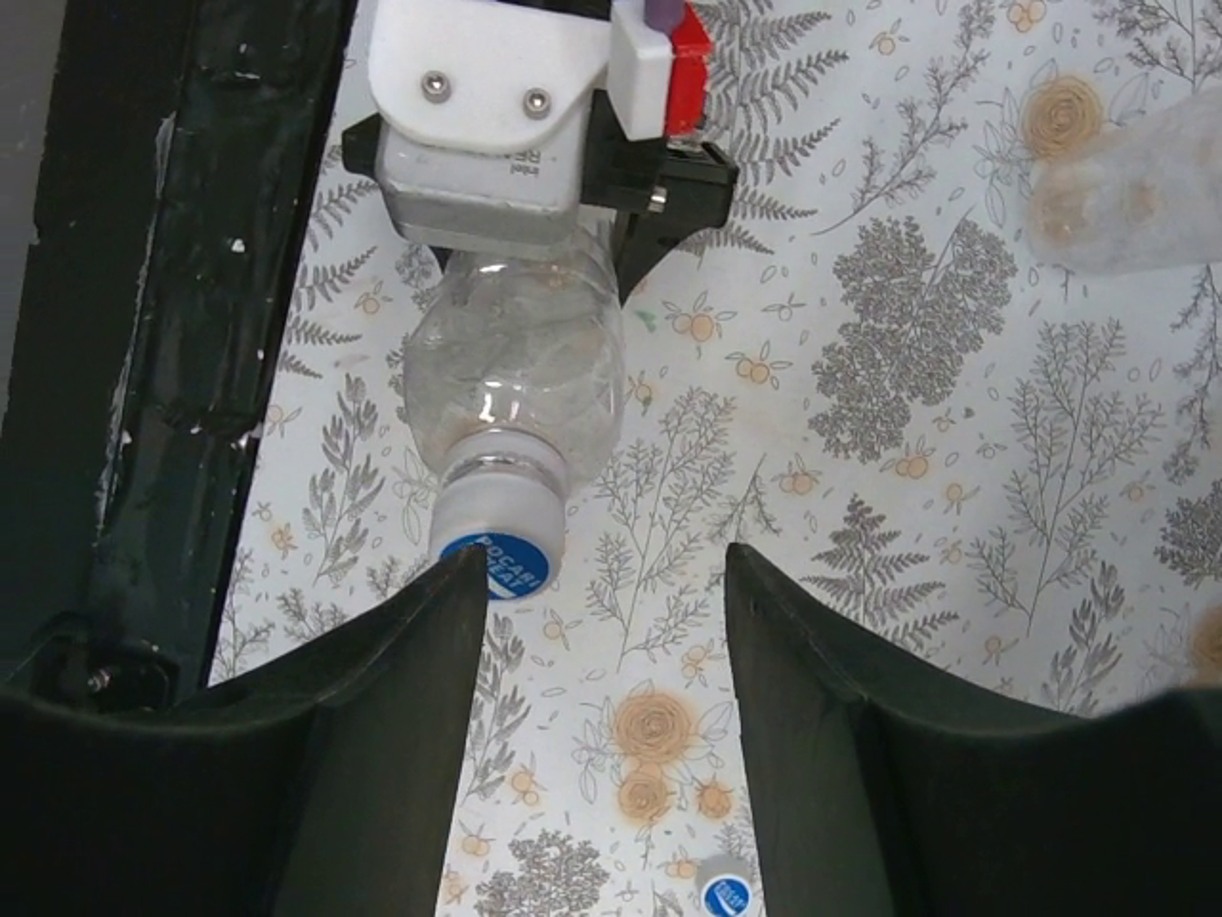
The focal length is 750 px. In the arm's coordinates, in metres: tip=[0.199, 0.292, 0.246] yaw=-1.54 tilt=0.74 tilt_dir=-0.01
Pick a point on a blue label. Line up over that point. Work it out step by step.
Blue label: pixel (520, 568)
Spot straight below the gripper: (593, 445)
Error right in the picture ≈ -0.019 m
Error up in the picture ≈ -0.005 m
Picture right, in the arm's axes = (cos(yaw), sin(yaw)) = (cos(-1.54), sin(-1.54)) = (0.031, -1.000)
Picture up, in the arm's axes = (-sin(yaw), cos(yaw)) = (1.000, 0.031)
Move = error right · picture right + error up · picture up = -0.019 · (0.031, -1.000) + (-0.005) · (1.000, 0.031) = (-0.006, 0.019) m
Goal = tip + move = (0.199, 0.292) + (-0.006, 0.019) = (0.193, 0.311) m
Distance to move = √((-0.006)² + 0.019²) = 0.01992 m
Lined up to begin with (within 0.02 m)? 0.01992 < 0.02, so yes
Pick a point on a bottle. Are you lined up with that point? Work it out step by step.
Bottle: pixel (516, 381)
Spot straight below the gripper: (593, 445)
Error right in the picture ≈ -0.021 m
Error up in the picture ≈ 0.035 m
Picture right, in the arm's axes = (cos(yaw), sin(yaw)) = (cos(-1.54), sin(-1.54)) = (0.031, -1.000)
Picture up, in the arm's axes = (-sin(yaw), cos(yaw)) = (1.000, 0.031)
Move = error right · picture right + error up · picture up = -0.021 · (0.031, -1.000) + 0.035 · (1.000, 0.031) = (0.034, 0.022) m
Goal = tip + move = (0.199, 0.292) + (0.034, 0.022) = (0.233, 0.314) m
Distance to move = √(0.034² + 0.022²) = 0.040 m
Lined up (within 0.02 m)? 0.040 ≥ 0.02, so no
